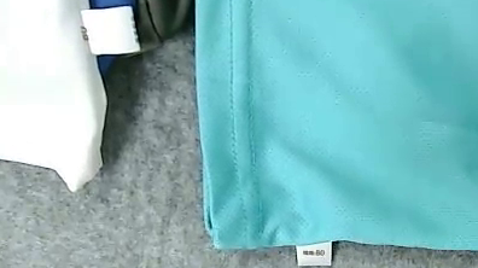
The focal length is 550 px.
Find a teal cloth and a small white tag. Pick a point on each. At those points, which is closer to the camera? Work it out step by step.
Teal cloth: pixel (413, 88), depth ≈ 20.5 cm
Small white tag: pixel (110, 33), depth ≈ 17.6 cm
Comparison: 17.6 < 20.5
Closer: small white tag
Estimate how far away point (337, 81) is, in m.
0.205
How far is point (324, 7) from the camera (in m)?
0.200
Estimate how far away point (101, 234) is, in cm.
22.3
